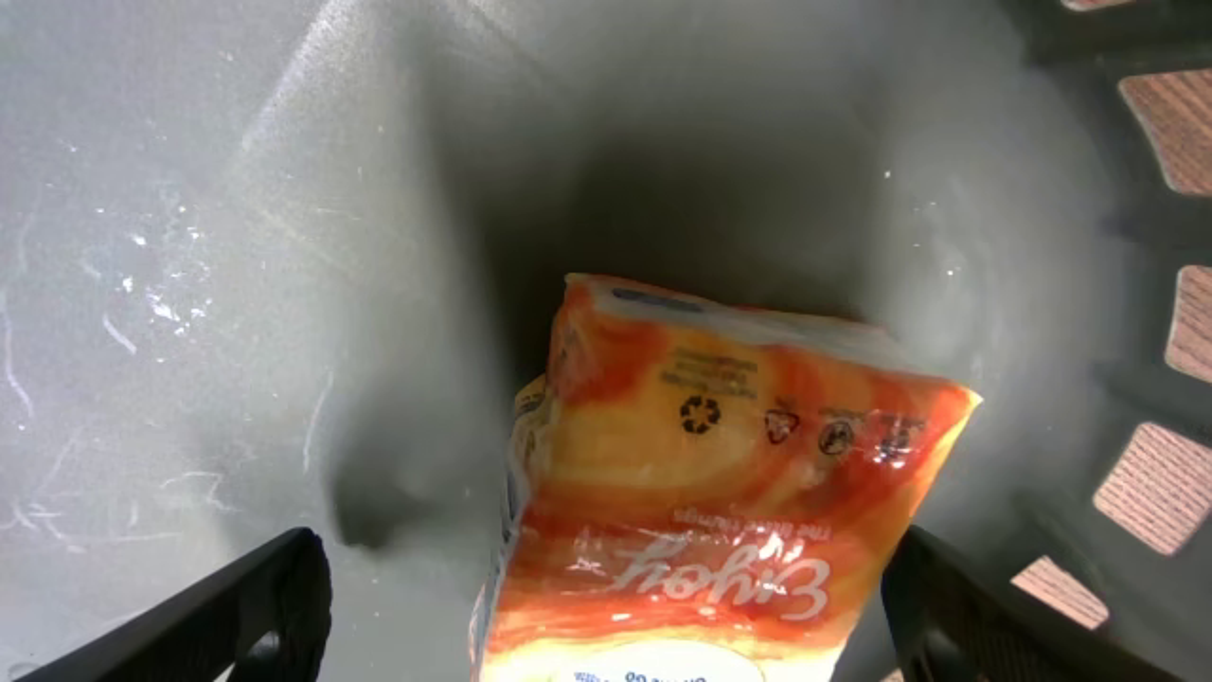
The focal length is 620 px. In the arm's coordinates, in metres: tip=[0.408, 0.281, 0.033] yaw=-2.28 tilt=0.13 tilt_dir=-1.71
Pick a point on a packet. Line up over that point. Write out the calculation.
Packet: at (733, 434)
Where the gripper would land: (601, 560)
Gap right in the image: about 0.014 m
Gap up in the image: about 0.030 m
Image right, in the arm's axes = (cos(yaw), sin(yaw)) = (cos(-2.28), sin(-2.28)) = (-0.651, -0.759)
Image up, in the arm's axes = (-sin(yaw), cos(yaw)) = (0.759, -0.651)
Move = gap right * image right + gap up * image up = 0.014 * (-0.651, -0.759) + 0.030 * (0.759, -0.651) = (0.014, -0.030) m
New position = tip + move = (0.408, 0.281) + (0.014, -0.030) = (0.422, 0.251) m
Distance to move = sqrt(0.014^2 + (-0.030)^2) = 0.033 m
Lined up before moving (within 0.02 m)? 0.033 >= 0.02, so no
